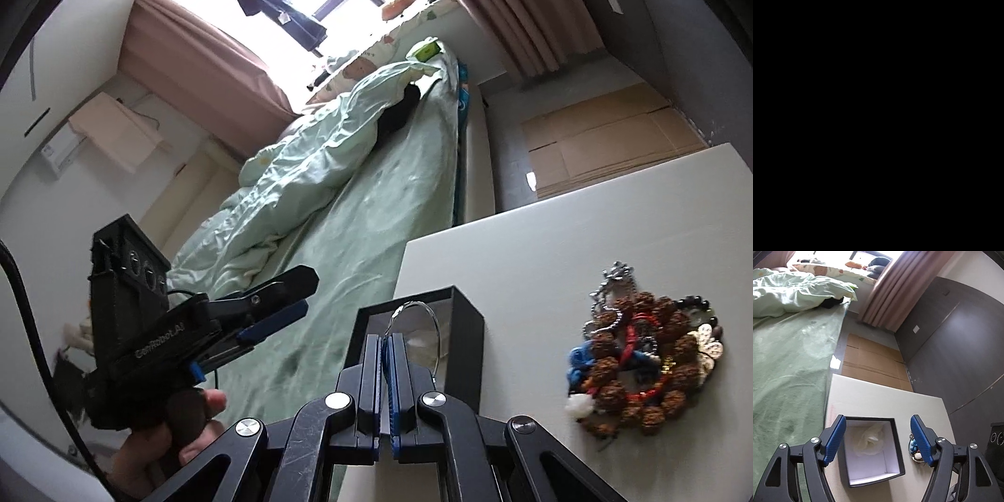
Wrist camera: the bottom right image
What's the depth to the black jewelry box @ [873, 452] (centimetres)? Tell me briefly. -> About 19.8 cm.
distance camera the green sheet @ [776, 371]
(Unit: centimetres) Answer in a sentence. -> It's roughly 19.9 cm from the lens.
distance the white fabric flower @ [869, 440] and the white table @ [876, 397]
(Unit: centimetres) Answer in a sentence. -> It comes to 11.8 cm.
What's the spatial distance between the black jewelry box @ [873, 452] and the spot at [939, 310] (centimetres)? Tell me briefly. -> Approximately 129.4 cm.
